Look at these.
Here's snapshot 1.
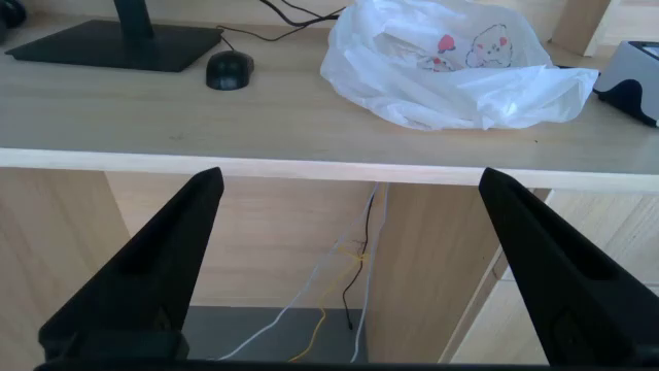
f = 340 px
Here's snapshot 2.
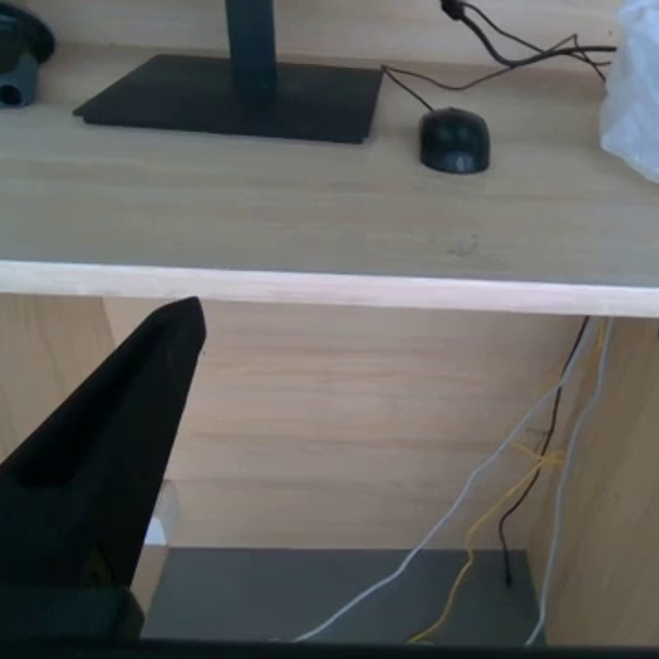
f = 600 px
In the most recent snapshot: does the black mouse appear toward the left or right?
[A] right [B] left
A
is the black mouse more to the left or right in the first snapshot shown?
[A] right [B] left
B
